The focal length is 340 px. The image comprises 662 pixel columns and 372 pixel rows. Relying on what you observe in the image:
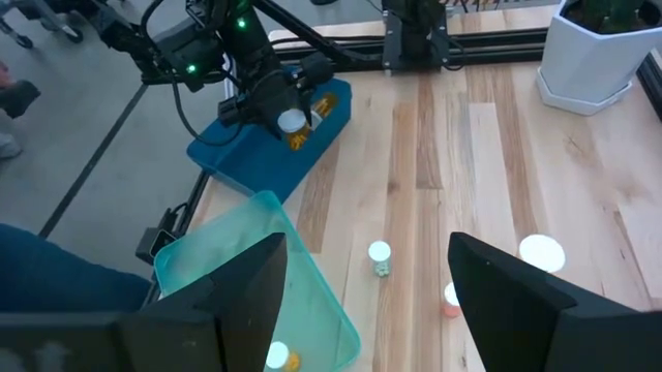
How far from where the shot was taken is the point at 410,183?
1.739ft

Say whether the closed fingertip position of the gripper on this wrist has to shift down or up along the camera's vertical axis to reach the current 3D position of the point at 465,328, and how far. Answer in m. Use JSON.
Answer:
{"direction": "down", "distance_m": 0.152}

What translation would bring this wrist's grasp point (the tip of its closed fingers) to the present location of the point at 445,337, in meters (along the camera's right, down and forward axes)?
(0.122, 0.162, 0.288)

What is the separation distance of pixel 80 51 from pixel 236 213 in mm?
3449

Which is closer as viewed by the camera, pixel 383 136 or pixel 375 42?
pixel 383 136

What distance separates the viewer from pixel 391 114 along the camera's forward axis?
62.5cm

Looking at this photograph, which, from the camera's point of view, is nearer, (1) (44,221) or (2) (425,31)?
(2) (425,31)

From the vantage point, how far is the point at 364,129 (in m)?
0.615

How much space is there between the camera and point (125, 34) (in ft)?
2.322

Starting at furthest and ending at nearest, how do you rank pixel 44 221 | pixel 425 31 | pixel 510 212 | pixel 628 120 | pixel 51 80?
1. pixel 51 80
2. pixel 44 221
3. pixel 425 31
4. pixel 628 120
5. pixel 510 212

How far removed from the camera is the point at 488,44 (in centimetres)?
67.1

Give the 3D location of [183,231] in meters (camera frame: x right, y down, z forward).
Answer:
(-0.249, 0.075, 0.549)

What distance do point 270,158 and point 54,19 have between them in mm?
3700

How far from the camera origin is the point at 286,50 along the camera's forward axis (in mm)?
752

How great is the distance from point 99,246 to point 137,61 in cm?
128.0

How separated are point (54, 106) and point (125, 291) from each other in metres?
2.308

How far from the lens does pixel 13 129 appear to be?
7.831 feet

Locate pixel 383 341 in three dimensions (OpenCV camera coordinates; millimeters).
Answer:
(60, 189, 406)

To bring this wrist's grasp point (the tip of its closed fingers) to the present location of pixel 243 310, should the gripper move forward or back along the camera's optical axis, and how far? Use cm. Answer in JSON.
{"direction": "back", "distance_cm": 3.5}

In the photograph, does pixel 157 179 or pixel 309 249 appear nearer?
pixel 309 249

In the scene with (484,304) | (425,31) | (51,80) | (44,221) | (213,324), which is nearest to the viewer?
(213,324)

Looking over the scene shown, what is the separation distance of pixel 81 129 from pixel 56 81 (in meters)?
0.837

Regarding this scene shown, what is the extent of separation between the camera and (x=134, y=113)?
2247 millimetres

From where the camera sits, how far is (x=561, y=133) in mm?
531

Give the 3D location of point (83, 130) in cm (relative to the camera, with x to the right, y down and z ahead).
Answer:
(-169.7, -37.6, 223.3)

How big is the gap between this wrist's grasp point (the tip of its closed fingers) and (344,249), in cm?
38.4

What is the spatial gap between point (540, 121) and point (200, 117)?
1.958 metres
